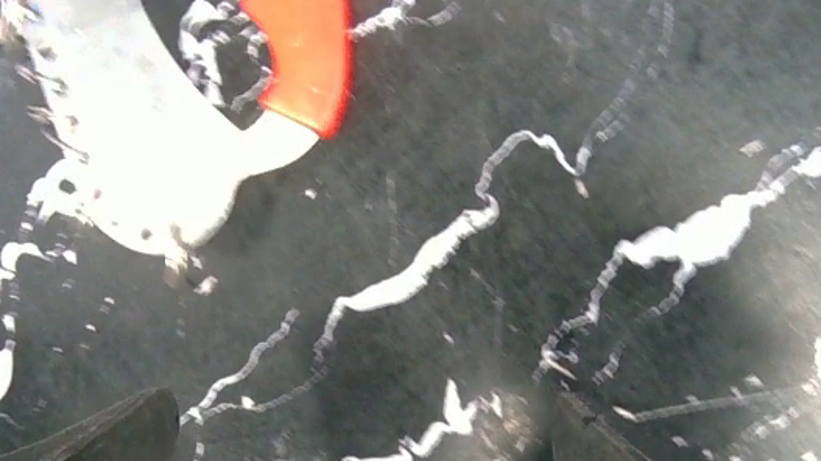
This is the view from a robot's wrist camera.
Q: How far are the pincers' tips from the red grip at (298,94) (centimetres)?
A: 9.0
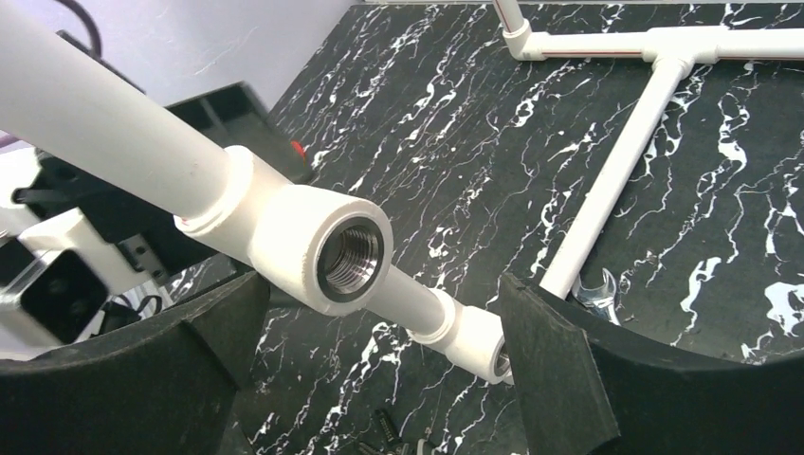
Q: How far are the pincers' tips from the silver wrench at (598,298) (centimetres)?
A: 28.5
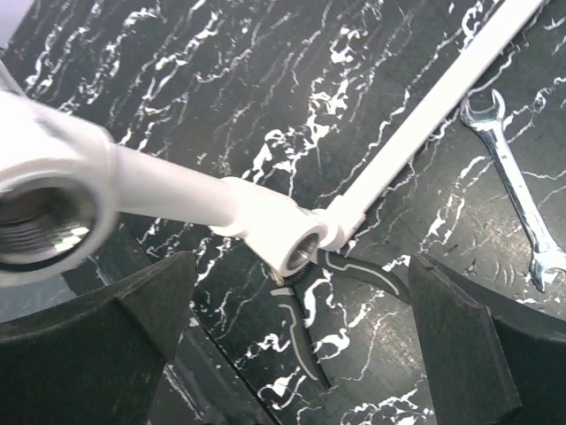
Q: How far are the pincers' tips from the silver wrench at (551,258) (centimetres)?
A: 24.5
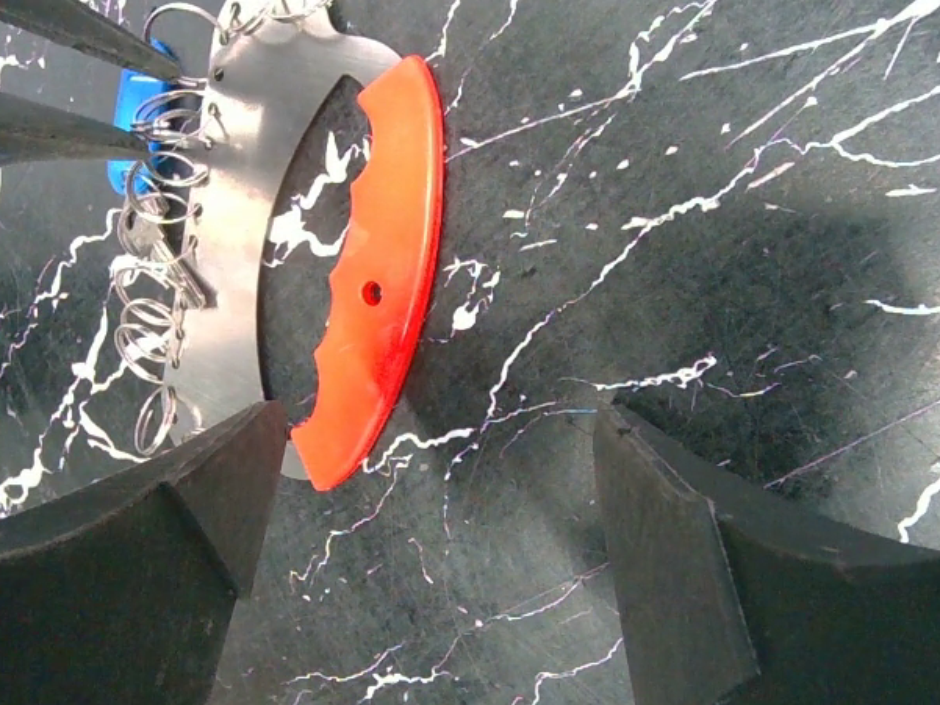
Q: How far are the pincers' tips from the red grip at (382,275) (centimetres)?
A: 4.6
